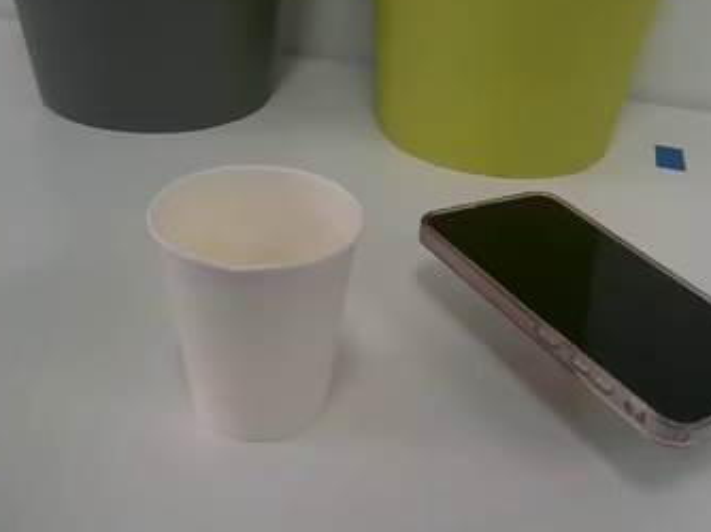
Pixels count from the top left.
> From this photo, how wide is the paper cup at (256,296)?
2.3 inches
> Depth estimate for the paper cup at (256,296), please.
10.2 inches
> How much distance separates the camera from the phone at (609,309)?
13.1 inches
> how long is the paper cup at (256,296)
4.0 inches
